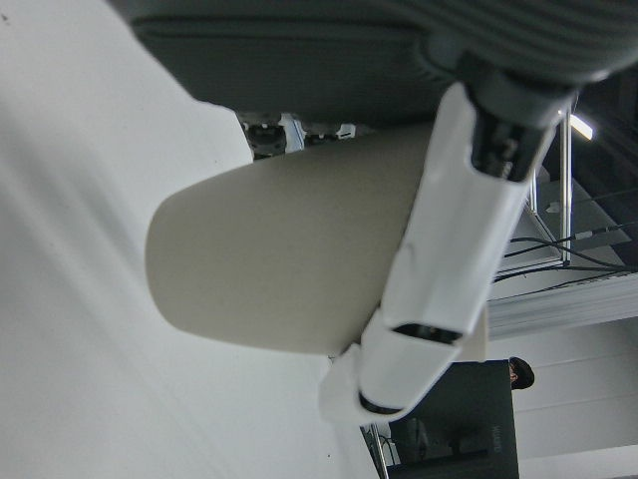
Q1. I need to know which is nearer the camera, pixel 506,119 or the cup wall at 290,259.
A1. pixel 506,119

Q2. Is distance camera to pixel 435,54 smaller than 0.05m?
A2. no

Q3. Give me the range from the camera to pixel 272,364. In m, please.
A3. 0.523m

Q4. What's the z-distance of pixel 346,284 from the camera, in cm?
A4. 10.8cm

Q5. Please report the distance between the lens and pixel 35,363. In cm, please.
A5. 21.3cm

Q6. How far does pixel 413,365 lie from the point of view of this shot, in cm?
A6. 9.0cm

